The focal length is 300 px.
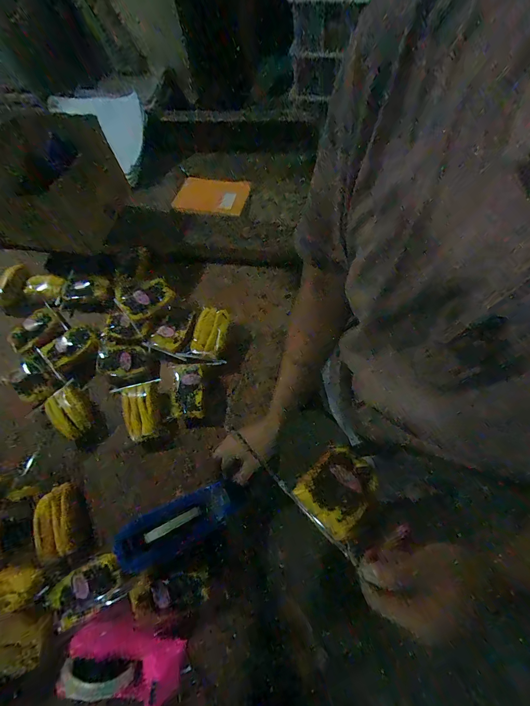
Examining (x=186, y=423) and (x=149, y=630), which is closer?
(x=149, y=630)

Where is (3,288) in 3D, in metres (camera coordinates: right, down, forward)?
(-0.568, -0.141, 0.663)

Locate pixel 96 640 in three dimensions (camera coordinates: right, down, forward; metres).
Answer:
(-0.231, 0.396, 0.418)

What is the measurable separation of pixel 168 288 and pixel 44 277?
30.3 centimetres

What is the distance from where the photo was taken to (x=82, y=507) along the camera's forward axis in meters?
0.529

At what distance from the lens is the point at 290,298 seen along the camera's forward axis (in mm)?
689

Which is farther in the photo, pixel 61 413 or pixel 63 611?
pixel 61 413

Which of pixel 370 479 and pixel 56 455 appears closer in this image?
pixel 370 479

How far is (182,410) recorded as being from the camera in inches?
23.01

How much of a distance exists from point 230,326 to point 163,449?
0.906 ft

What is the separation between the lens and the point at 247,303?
67.4 centimetres

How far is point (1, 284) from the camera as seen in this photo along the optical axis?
669mm

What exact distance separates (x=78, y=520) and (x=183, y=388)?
0.917 ft

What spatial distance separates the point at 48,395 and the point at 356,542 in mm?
627

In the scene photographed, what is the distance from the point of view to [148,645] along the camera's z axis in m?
0.424

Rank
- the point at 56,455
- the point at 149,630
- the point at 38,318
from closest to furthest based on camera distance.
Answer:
the point at 149,630 < the point at 56,455 < the point at 38,318

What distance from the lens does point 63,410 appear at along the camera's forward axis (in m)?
0.602

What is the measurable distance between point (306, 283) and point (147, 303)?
348 mm

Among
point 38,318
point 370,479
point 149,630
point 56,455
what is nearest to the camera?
point 370,479

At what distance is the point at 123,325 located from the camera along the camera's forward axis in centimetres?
64.4

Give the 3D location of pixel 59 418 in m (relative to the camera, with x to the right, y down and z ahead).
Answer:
(-0.402, 0.128, 0.596)

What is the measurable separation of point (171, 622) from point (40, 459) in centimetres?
35.6

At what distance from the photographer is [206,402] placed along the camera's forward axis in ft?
1.941
